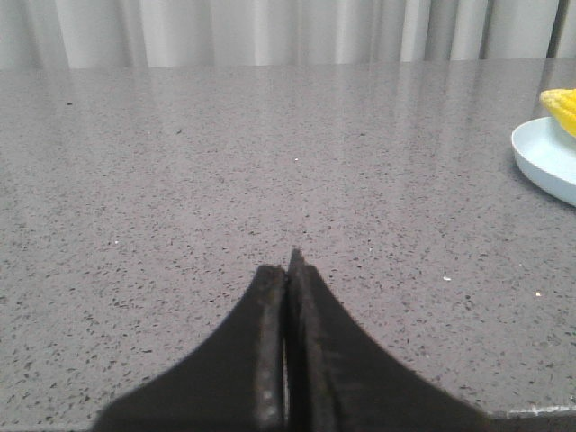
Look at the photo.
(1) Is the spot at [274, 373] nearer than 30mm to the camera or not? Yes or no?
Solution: No
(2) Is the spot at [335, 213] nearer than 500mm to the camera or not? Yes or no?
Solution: Yes
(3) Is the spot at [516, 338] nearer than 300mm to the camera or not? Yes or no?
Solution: Yes
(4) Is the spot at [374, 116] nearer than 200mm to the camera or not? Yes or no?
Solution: No
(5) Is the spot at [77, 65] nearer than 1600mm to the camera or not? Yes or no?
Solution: Yes
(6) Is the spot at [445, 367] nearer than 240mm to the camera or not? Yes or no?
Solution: Yes
